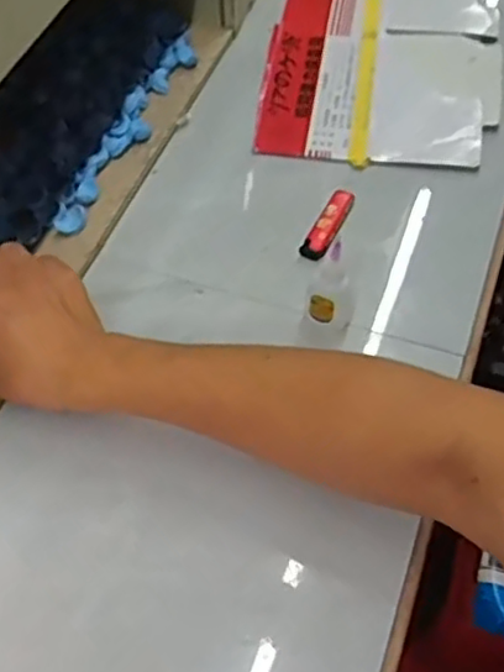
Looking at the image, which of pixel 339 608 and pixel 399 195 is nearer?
pixel 339 608

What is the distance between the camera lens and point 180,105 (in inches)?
29.88

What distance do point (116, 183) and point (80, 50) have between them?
0.590ft

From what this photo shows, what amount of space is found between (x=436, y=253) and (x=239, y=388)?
0.249 meters

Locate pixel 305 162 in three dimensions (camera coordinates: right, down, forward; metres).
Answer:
(0.046, -0.154, 0.719)

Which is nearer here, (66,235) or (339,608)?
(339,608)

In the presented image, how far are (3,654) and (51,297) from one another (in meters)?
0.237

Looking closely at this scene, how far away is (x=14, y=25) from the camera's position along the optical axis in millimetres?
460

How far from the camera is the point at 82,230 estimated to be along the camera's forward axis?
2.164ft

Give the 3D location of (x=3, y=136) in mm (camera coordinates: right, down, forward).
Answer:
(-229, -181, 713)

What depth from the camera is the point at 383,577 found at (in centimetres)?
49.6

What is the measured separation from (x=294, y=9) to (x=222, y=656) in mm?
662

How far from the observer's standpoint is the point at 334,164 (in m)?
0.718

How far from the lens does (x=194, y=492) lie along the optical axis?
533mm

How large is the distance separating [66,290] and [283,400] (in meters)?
0.188

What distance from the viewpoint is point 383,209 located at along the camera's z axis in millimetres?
681

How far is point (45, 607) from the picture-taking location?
0.490m

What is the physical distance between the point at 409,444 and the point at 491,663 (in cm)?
56.6

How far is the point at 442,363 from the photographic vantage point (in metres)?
0.606

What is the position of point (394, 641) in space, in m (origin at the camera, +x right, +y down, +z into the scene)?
(0.088, 0.192, 0.482)
